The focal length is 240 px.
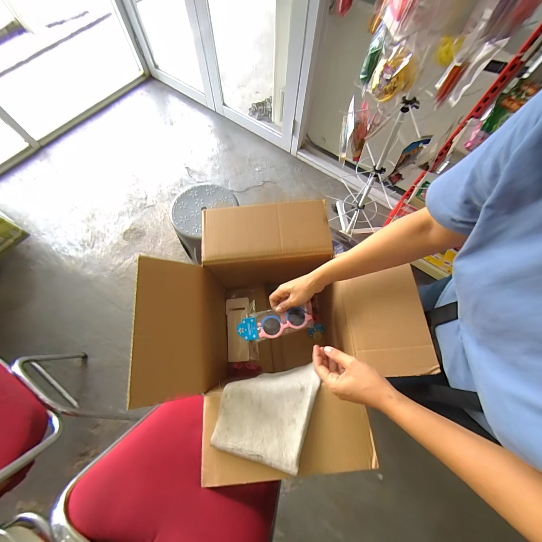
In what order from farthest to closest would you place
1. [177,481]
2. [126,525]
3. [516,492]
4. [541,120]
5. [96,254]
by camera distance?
[96,254]
[177,481]
[126,525]
[516,492]
[541,120]

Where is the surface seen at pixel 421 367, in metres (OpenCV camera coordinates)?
(0.285, 0.182, 0.446)

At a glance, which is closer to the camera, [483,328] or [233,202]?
[483,328]

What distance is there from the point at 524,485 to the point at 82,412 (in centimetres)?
111.9

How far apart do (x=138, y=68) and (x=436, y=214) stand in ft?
8.899

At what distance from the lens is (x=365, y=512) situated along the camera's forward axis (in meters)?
0.984

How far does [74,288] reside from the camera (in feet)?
4.323

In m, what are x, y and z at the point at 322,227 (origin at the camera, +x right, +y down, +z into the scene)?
(0.128, -0.107, 0.582)

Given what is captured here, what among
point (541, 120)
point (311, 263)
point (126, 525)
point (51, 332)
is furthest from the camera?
point (51, 332)

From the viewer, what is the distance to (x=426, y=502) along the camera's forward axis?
1.015 m

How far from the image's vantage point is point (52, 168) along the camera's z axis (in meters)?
1.680

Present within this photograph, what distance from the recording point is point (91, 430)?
1.071 meters

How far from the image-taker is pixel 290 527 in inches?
38.47

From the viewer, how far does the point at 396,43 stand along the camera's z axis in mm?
535

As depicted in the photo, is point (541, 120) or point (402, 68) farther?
point (402, 68)

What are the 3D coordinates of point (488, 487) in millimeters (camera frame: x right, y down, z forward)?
(235, 234, 256)

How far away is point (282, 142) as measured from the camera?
5.729ft

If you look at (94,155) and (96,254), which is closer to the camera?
(96,254)

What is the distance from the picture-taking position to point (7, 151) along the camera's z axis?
1.647 metres

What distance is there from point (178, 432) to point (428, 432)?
46.5cm

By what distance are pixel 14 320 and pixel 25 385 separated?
731 millimetres

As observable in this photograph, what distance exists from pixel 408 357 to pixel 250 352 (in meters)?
0.441

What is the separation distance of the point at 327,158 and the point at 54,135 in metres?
2.047
